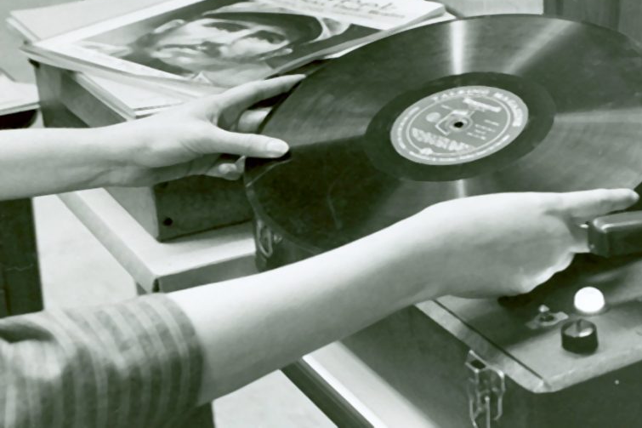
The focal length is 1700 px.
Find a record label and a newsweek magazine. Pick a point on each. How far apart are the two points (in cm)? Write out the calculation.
Record label: at (458, 125), depth ≈ 111.5 cm
Newsweek magazine: at (235, 33), depth ≈ 135.2 cm
Offset across the image ≈ 19.2 cm
Depth offset = 135.2 − 111.5 = 23.7 cm
Total distance = √(offset across the image² + depth offset²) = √(19.2² + 23.7²) = 30.5 cm
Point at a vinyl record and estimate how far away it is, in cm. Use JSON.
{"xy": [462, 122], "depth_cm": 111.4}
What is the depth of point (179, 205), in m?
1.231
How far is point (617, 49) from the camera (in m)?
1.110
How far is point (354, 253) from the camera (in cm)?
97.1
